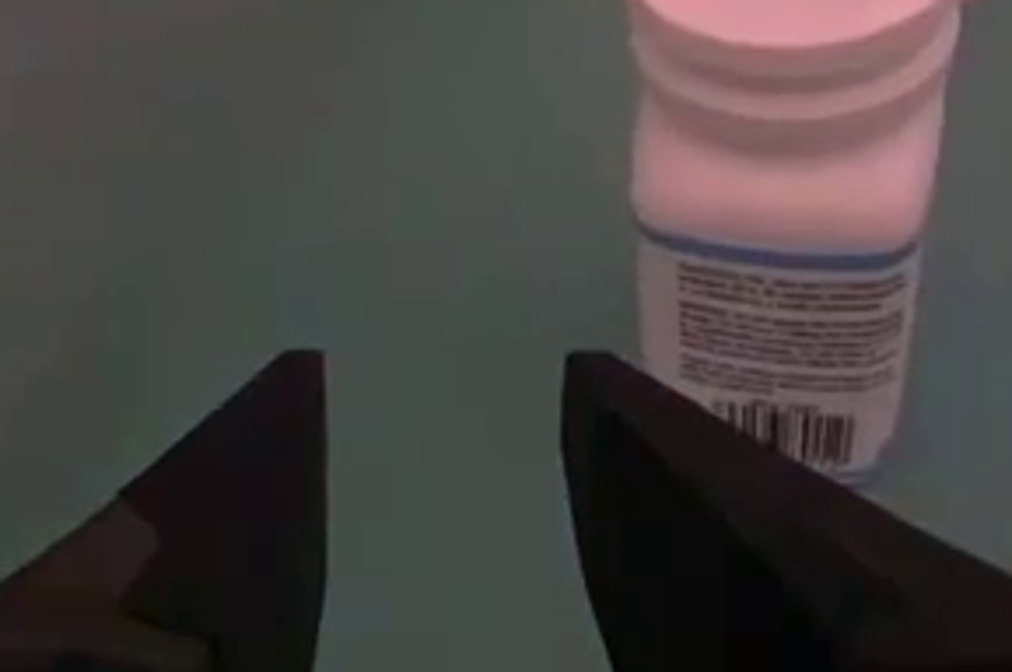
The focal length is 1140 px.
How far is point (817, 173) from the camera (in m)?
0.14
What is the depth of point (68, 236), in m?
0.26
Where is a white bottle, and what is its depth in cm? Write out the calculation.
Position in the image: (789, 166)
Edge pixels: (635, 129), (933, 190)
Apparent span = sqrt((933 - 635)^2 + (190 - 129)^2) = 304 px
Physical span ≈ 3.6 cm
Distance from the camera = focal length * physical span / apparent span = 1140 * 3.6 / 304 = 13.5 cm
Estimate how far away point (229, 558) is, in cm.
6.6
